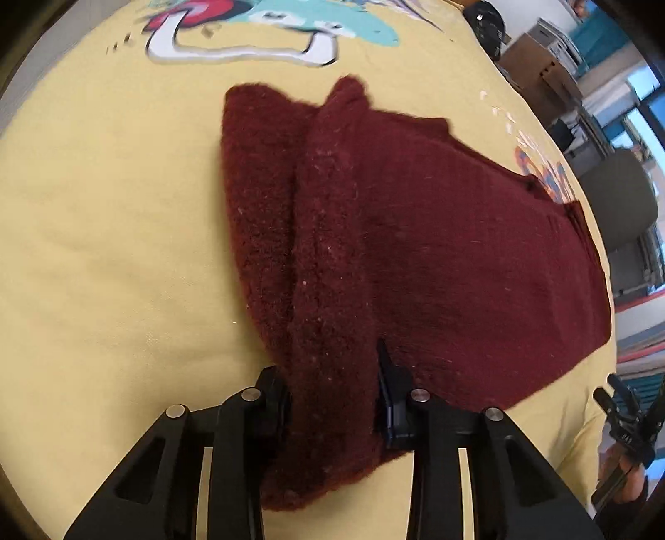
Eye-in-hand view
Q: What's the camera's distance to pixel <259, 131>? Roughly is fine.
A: I'd say 12 centimetres.
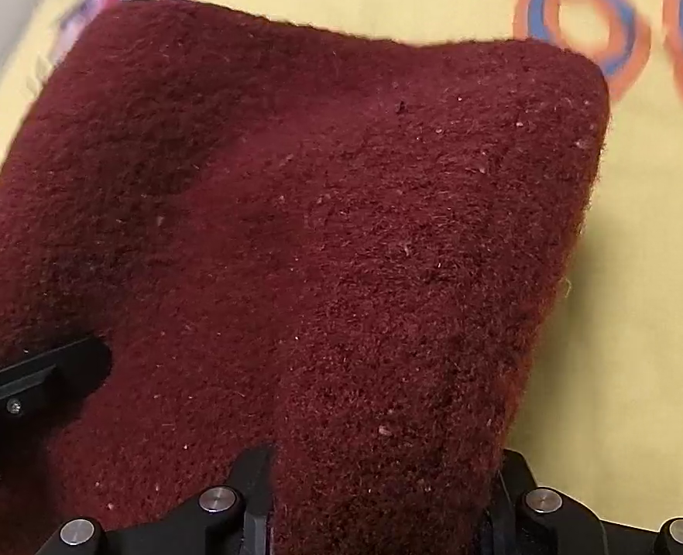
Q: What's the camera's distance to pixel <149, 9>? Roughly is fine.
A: I'd say 18 centimetres.
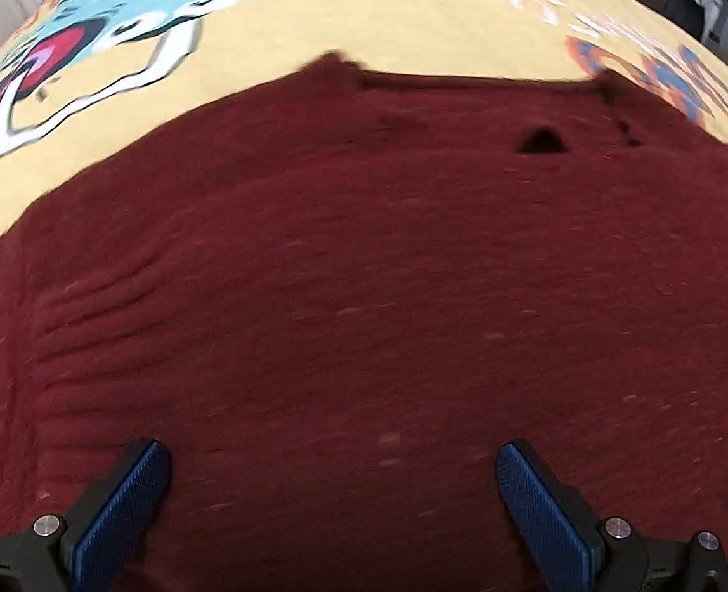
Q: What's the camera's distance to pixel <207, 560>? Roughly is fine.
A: I'd say 8 centimetres.
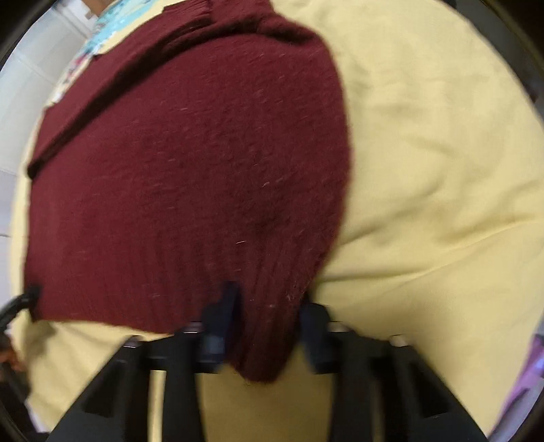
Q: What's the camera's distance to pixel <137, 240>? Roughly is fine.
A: I'd say 11 centimetres.
